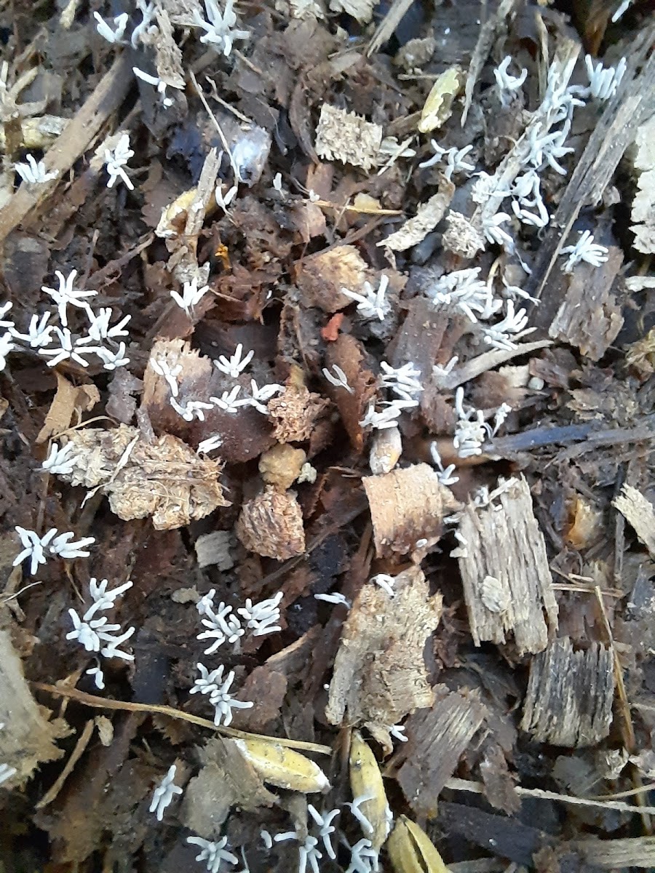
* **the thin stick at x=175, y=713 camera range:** 9 centimeters
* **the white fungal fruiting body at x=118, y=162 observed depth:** 9 centimeters
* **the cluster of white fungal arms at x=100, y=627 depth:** 9 centimeters
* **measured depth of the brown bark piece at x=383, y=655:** 9 centimeters
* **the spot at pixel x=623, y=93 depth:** 10 centimeters
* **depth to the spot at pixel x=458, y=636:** 10 centimeters
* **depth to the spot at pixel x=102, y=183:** 10 centimeters
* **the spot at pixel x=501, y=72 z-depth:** 10 centimeters
